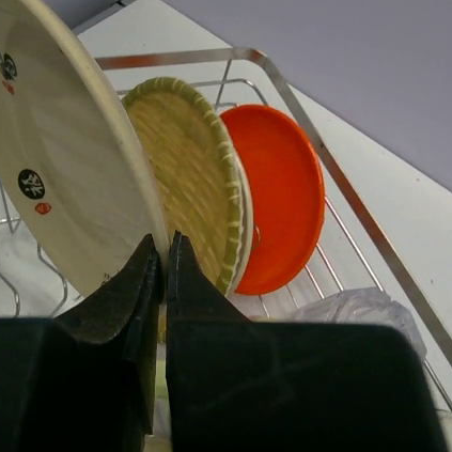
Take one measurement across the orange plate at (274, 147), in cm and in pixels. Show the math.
Actual size ≈ 13.1 cm
Edges: (268, 107), (284, 285)
Size in pixels = √((284 − 268)² + (285 − 107)²) = 179 px
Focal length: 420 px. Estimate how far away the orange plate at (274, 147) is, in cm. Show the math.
Depth = focal length × actual size ÷ size in pixels = 420 × 13.1 ÷ 179 = 30.7 cm
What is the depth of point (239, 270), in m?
0.242
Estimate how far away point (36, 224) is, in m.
0.229
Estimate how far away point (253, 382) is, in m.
0.031
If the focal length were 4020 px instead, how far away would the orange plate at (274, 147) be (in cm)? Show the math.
Depth = focal length × actual size ÷ size in pixels = 4020 × 13.1 ÷ 179 = 294.2 cm
